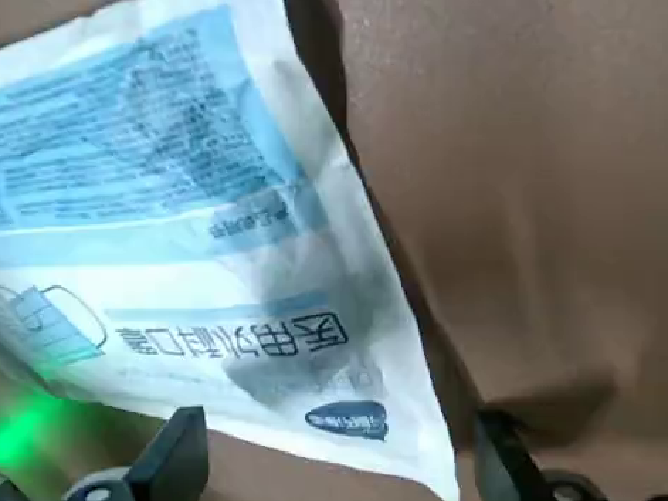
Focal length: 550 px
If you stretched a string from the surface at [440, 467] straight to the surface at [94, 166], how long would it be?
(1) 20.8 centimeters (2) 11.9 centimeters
2
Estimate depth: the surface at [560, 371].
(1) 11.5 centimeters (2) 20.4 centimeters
1
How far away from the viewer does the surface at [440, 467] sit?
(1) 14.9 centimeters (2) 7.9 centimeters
1
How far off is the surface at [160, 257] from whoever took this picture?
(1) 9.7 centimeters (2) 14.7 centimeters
2
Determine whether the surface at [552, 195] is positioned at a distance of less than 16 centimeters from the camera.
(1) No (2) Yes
2
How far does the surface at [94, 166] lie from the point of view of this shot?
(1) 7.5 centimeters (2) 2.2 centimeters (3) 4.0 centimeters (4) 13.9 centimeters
4
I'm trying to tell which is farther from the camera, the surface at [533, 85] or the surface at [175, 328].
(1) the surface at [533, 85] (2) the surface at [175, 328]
2
